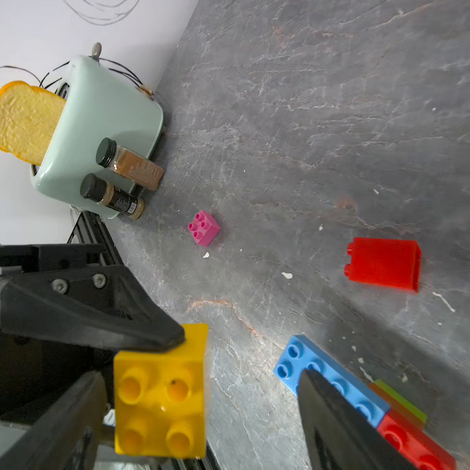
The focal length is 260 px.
Is the straight-line separation between the yellow brick at pixel [159, 380] and the gripper's fingertips at most 30 mm?
=> Yes.
So, the small pink brick at pixel [204, 229] or the blue brick at pixel [303, 356], which would you say is closer to the gripper's fingertips?
=> The blue brick.
